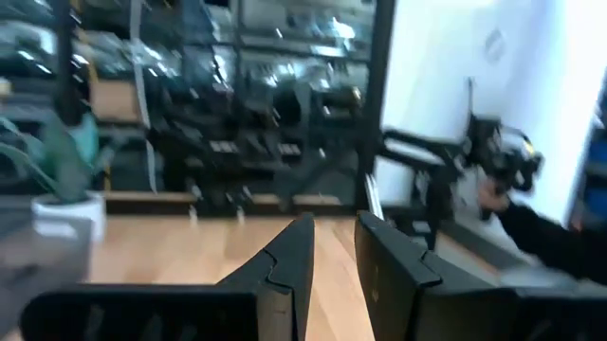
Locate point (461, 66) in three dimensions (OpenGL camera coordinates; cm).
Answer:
(124.5, 85.9, -244.8)

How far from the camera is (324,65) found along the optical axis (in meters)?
3.365

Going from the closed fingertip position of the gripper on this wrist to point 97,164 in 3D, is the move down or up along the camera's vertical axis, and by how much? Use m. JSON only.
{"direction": "up", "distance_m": 0.035}

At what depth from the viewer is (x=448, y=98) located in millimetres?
2504

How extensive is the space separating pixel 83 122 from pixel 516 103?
2.851 meters

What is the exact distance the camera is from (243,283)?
5.9 cm

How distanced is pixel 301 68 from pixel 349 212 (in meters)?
2.809

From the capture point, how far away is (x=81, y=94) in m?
1.058

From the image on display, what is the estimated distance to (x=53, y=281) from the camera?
14.49 inches

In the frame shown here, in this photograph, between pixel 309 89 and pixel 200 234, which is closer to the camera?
pixel 200 234

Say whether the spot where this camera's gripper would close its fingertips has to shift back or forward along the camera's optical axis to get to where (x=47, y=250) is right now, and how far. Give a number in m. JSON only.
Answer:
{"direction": "forward", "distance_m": 0.353}

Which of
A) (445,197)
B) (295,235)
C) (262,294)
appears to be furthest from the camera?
(445,197)

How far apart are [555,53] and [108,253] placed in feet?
9.785

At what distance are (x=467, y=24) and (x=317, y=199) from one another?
2.301m

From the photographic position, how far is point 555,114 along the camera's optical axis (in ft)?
7.685

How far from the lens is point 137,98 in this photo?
1160 mm

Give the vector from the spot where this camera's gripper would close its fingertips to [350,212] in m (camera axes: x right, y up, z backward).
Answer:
(0.105, -0.083, -0.695)

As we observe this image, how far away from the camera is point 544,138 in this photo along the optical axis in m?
2.406

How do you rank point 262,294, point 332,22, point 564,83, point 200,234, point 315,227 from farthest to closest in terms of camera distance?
point 332,22, point 564,83, point 315,227, point 200,234, point 262,294

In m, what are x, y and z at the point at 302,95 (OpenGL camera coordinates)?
(-0.047, 0.867, -3.395)

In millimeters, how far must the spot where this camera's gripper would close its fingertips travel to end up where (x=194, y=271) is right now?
442

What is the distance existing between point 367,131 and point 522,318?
738 millimetres

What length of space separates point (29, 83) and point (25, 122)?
259mm

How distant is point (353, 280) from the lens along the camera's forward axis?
0.501 m

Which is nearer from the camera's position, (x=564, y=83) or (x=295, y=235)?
(x=295, y=235)

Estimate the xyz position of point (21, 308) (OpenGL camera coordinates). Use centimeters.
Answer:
(-30.1, -14.3, -32.2)

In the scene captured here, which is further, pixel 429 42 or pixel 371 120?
pixel 429 42
